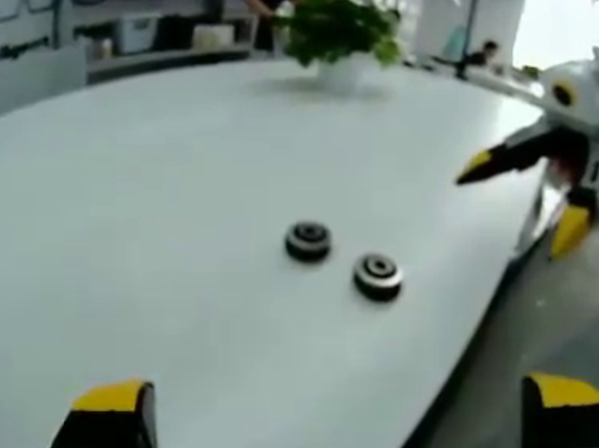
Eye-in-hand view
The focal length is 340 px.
Input: A shout from the camera bounces off each object. Which of the small round metal wheel near column 375, row 272 or the plant near column 329, row 28 sends its echo back slower?
Output: the plant
Input: Would `dist(the plant near column 329, row 28) < dist(the small round metal wheel near column 375, row 272)` evaluate to true, with dist measured from the camera?
Output: no
